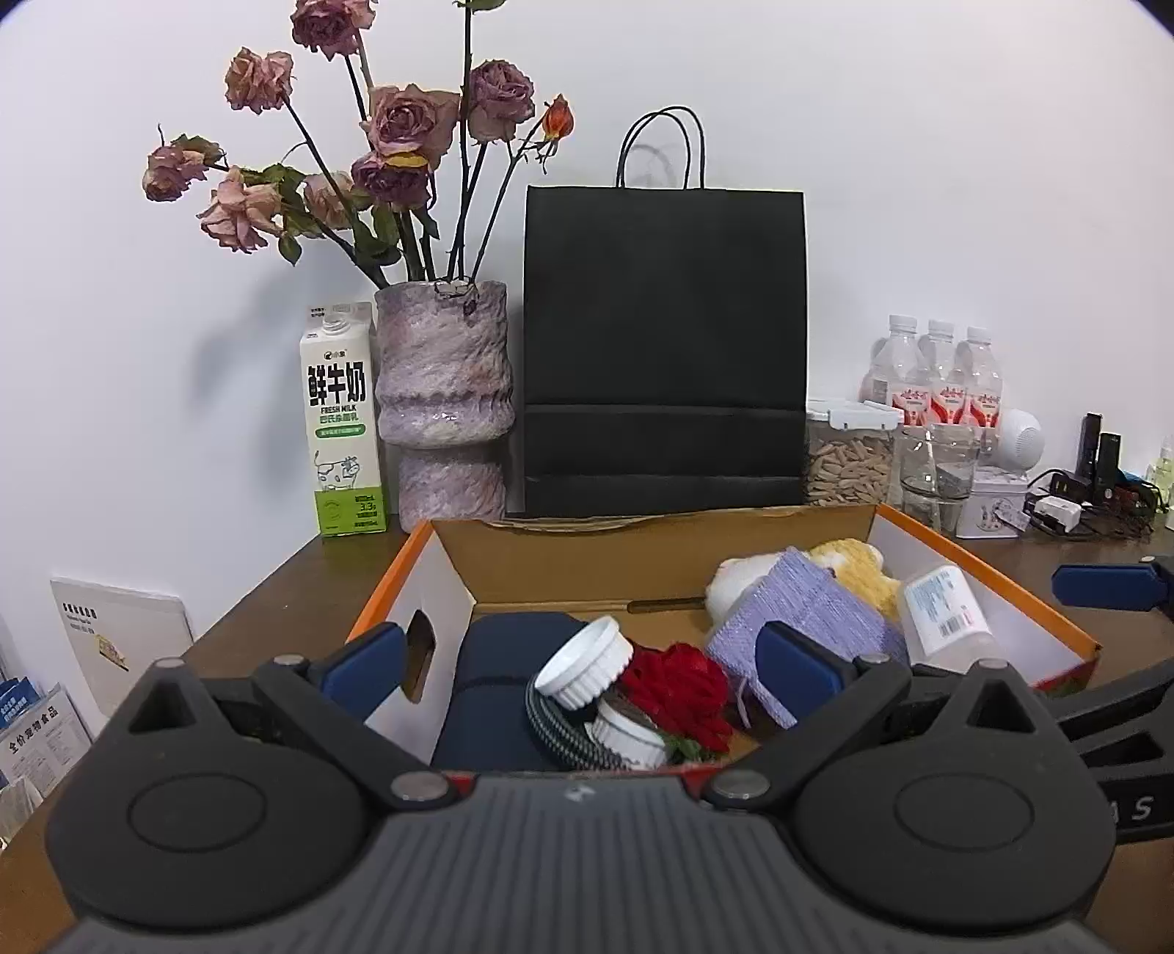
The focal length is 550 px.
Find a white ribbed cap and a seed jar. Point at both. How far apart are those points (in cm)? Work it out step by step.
White ribbed cap: at (584, 663), depth ≈ 19.3 cm
Seed jar: at (848, 455), depth ≈ 48.2 cm
Offset across the image ≈ 27.3 cm
Depth offset = 48.2 − 19.3 = 28.9 cm
Distance = √(offset across the image² + depth offset²) = √(27.3² + 28.9²) = 39.8 cm
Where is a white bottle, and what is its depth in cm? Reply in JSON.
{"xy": [943, 606], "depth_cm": 21.3}
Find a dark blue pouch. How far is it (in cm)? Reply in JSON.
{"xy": [489, 690], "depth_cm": 23.7}
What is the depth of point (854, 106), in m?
0.471
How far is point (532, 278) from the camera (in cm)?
44.9
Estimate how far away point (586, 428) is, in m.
0.481
